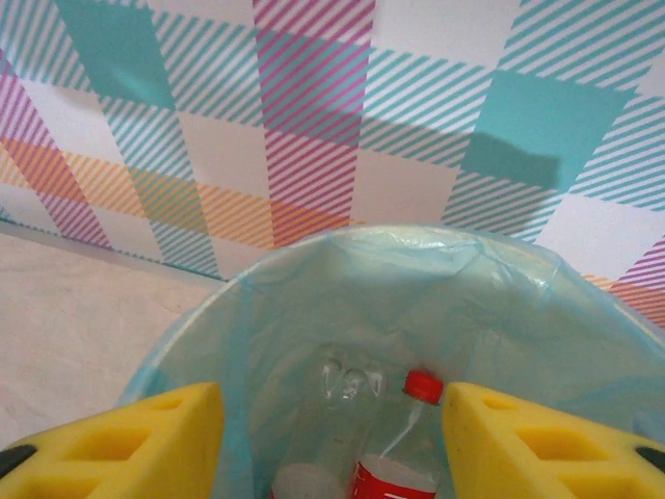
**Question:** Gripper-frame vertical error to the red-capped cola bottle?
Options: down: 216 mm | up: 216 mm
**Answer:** down: 216 mm

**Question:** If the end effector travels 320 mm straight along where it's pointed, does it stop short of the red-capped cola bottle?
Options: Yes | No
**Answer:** No

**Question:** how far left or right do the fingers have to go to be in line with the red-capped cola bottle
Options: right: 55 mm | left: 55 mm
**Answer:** right: 55 mm

